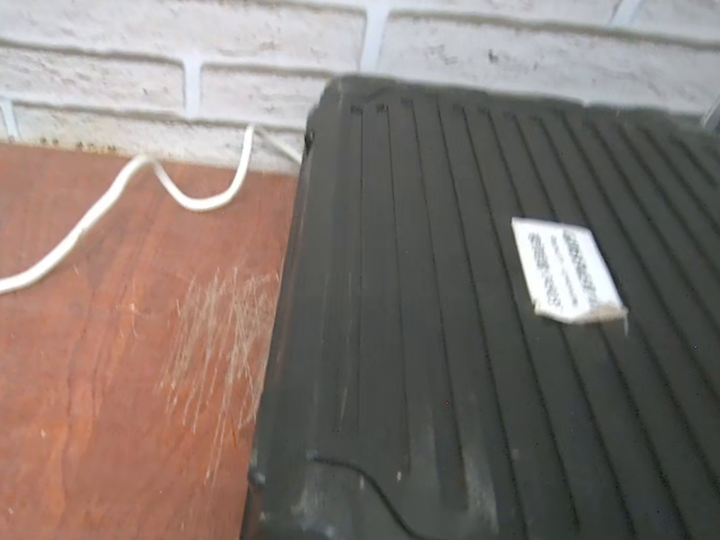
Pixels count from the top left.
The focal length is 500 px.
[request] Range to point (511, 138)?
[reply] Approximately 36 cm.
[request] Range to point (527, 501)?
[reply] Approximately 17 cm.
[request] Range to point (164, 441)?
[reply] Approximately 23 cm.
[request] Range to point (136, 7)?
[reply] Approximately 40 cm.
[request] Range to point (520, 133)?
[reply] Approximately 37 cm.
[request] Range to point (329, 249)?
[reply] Approximately 25 cm.
